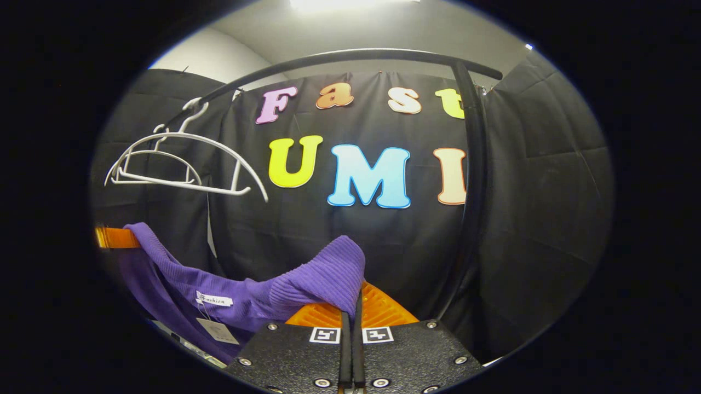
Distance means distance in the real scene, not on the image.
The estimated distance from the point at (406, 103) to the point at (292, 264) is 1097mm.
The camera is separated from the point at (314, 289) by 99mm.
The point at (265, 134) sits deeper in the scene than the point at (453, 243), by 227mm.
The point at (494, 261) has a depth from the camera of 521mm.
The distance from the point at (265, 134) to the point at (314, 289) is 1069mm.
